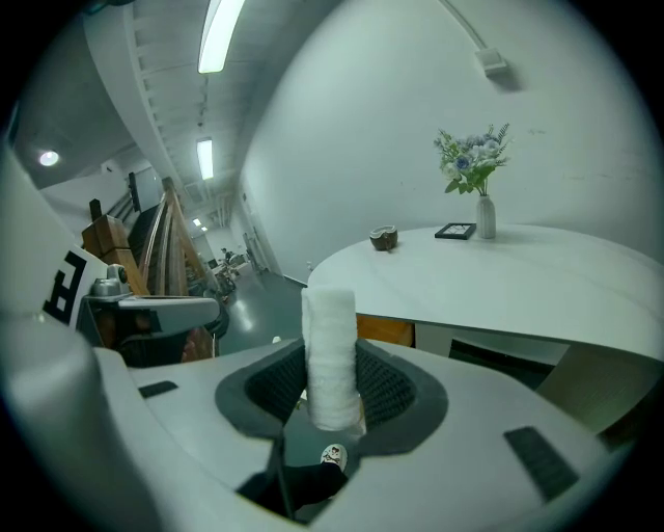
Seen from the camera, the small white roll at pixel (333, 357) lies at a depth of 0.09 meters.
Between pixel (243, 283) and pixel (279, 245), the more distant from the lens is pixel (243, 283).
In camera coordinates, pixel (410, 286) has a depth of 0.30 meters.
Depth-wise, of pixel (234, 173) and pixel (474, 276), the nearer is pixel (474, 276).
